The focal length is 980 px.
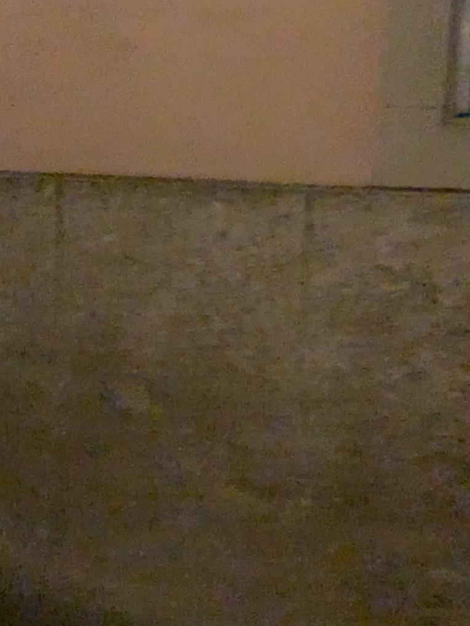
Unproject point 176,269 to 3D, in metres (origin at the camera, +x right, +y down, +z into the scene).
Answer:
(-0.14, -0.10, 2.30)

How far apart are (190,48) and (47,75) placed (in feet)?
1.21

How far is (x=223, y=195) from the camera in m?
2.26

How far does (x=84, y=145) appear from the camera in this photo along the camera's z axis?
2.36 metres

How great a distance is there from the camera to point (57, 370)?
241cm

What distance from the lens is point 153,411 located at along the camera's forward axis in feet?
7.73

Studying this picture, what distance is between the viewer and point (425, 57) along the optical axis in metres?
2.13

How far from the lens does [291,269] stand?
2228 millimetres

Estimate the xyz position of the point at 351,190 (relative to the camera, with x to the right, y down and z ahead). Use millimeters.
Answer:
(262, -274, 2187)

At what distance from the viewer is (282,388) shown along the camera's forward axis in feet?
7.43

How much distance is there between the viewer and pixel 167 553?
238 centimetres

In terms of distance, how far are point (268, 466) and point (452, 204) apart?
732 mm

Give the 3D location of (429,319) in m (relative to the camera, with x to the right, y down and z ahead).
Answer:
(0.43, 0.01, 2.16)

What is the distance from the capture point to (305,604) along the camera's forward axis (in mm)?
2307
